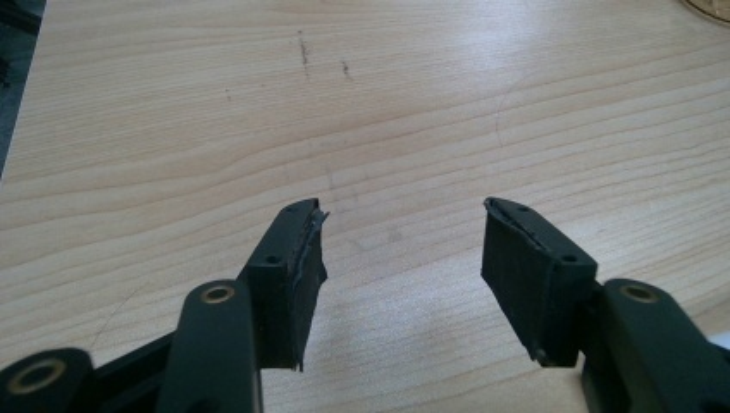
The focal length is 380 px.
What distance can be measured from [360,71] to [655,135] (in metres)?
0.150

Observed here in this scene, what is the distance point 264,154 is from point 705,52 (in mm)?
245

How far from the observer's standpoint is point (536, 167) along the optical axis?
0.560ft

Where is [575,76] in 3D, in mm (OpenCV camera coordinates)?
(113, -70, 199)

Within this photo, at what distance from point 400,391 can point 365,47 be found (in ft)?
0.579

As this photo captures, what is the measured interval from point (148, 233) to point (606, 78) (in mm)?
239

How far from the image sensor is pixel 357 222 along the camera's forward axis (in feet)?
0.520

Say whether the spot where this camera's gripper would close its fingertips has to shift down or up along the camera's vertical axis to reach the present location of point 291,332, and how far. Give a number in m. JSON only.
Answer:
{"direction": "down", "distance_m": 0.018}

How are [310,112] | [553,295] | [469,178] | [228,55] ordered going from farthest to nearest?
[228,55], [310,112], [469,178], [553,295]

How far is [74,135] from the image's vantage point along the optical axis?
0.186m

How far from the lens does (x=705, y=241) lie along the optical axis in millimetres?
152

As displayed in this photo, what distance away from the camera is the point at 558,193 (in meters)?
0.164

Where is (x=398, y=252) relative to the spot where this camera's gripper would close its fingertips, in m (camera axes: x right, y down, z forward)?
(0.004, 0.011, 0.038)

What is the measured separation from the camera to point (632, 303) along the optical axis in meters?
0.064

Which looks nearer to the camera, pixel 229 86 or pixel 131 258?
pixel 131 258

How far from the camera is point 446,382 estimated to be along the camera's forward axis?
5.04 inches

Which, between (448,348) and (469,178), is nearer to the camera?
(448,348)

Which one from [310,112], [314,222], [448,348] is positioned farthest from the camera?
[310,112]

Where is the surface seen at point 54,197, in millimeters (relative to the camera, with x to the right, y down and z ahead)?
(-141, -4, 168)

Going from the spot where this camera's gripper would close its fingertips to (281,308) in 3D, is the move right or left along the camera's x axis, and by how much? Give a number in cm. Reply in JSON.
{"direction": "left", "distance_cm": 2.6}

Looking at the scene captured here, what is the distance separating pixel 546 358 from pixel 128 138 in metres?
0.199

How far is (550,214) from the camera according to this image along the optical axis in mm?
159

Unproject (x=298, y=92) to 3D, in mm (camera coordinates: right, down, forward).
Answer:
(-35, -60, 196)

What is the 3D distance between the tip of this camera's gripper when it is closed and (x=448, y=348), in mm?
52

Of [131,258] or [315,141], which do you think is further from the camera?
[315,141]

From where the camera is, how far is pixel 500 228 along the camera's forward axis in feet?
0.302

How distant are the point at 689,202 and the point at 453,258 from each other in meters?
0.109
